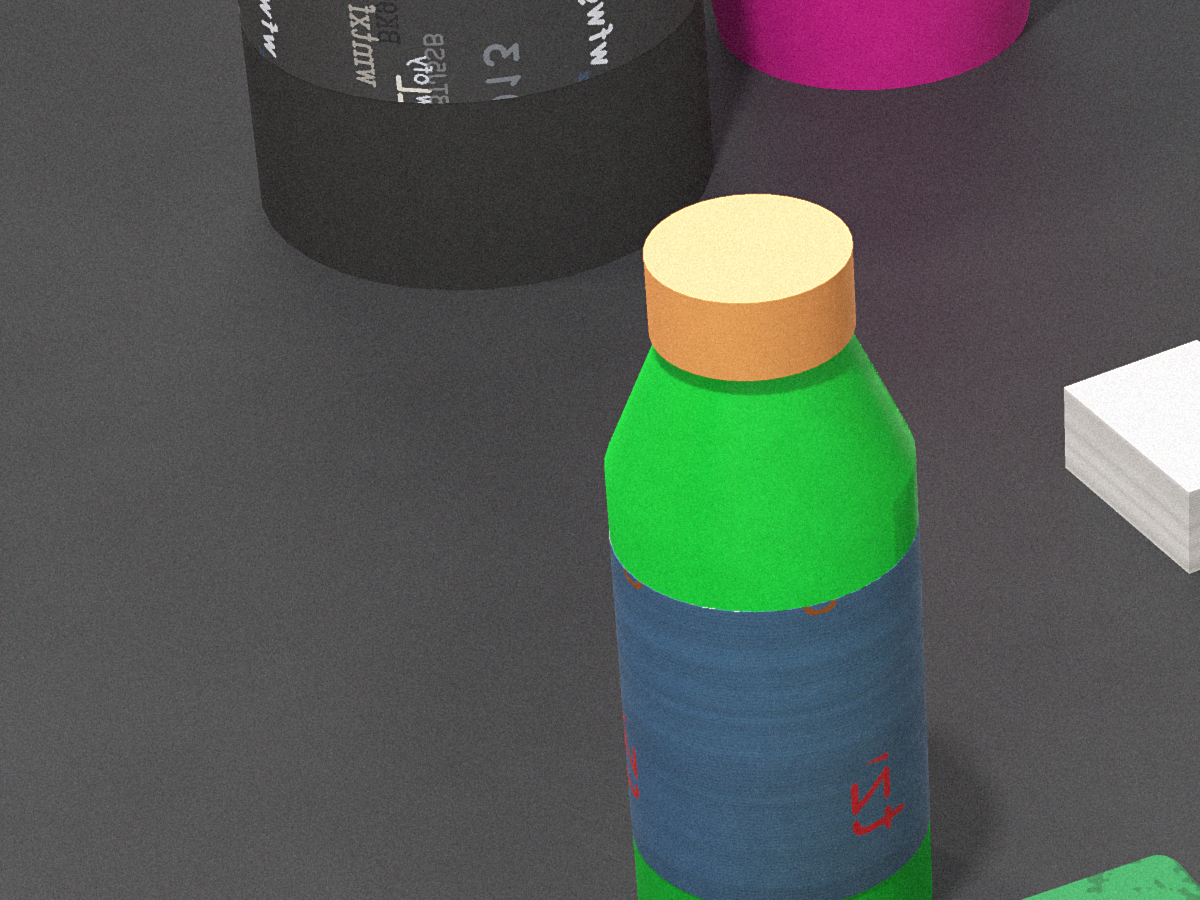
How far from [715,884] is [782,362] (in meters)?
0.090

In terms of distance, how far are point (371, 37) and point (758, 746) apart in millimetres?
220

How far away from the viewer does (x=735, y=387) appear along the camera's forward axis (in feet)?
2.365

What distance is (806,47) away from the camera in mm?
995

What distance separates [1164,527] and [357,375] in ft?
0.515

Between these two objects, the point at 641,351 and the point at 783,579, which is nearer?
the point at 783,579

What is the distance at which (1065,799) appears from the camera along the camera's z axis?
0.803 m

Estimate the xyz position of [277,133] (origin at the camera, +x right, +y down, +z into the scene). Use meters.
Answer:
(-0.060, -0.059, 0.949)

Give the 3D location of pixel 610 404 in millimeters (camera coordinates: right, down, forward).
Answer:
(2, -8, 909)

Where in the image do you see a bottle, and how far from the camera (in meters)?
(767, 574), 0.727 meters

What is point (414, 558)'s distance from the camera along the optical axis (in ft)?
2.861

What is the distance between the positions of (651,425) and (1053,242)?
9.11 inches

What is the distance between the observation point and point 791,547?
2.379ft

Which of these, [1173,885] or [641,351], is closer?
[1173,885]

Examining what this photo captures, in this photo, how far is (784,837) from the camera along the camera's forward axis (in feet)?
2.472

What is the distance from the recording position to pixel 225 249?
3.159 ft

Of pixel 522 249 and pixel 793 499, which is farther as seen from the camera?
pixel 522 249

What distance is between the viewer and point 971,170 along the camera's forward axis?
969mm
